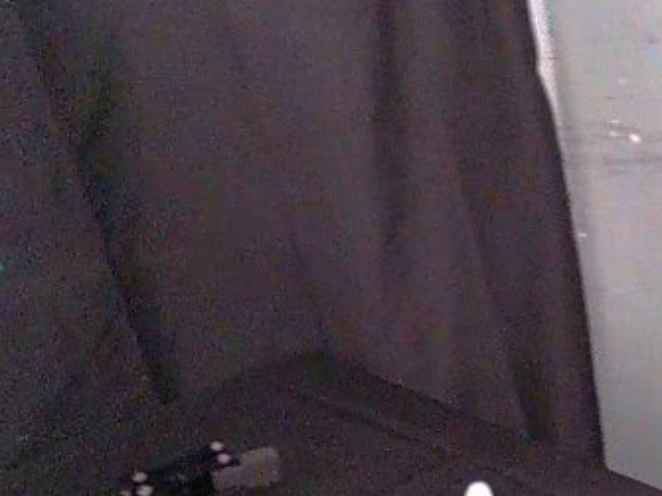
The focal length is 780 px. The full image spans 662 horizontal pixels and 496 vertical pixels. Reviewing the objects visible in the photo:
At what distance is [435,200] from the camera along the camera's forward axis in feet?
2.86

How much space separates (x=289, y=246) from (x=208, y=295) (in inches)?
3.98

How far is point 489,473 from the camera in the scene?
0.57 meters

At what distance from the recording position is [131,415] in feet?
2.71

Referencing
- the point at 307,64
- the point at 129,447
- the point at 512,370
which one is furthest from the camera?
the point at 512,370

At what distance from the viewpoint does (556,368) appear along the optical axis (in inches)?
35.01

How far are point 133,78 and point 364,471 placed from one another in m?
0.43

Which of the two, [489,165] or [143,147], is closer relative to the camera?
[143,147]

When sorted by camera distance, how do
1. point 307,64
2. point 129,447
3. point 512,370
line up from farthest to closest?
point 512,370 → point 307,64 → point 129,447

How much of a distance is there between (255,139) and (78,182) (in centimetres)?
17.9

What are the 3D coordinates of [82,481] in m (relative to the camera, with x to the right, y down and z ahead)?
(-0.222, 0.210, 0.723)

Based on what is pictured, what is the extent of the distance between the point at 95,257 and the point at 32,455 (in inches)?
7.92

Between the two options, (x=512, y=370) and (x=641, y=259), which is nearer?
(x=641, y=259)

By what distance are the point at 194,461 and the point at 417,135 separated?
52.9cm

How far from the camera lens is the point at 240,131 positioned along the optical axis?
0.82m

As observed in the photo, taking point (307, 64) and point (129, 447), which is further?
point (307, 64)

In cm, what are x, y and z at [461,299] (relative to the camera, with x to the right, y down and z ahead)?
(15.3, 6.0, 89.8)

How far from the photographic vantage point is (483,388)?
0.92m

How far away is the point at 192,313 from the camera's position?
0.84 m

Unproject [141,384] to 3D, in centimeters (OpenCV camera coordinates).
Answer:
(-19.3, 14.1, 82.6)

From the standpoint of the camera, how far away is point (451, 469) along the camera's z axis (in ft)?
1.93

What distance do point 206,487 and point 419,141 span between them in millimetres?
533

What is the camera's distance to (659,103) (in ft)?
2.44
